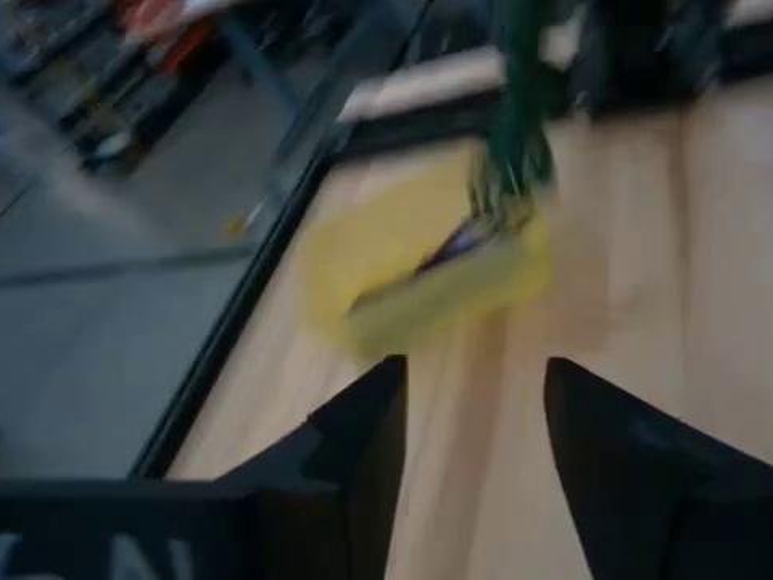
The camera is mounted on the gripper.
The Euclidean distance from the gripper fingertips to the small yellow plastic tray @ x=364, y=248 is 38.0cm.
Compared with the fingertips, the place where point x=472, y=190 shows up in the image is higher.
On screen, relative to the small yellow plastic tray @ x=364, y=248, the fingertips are lower.
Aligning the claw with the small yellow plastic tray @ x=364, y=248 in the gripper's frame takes 7.9cm left and 6.8cm down.
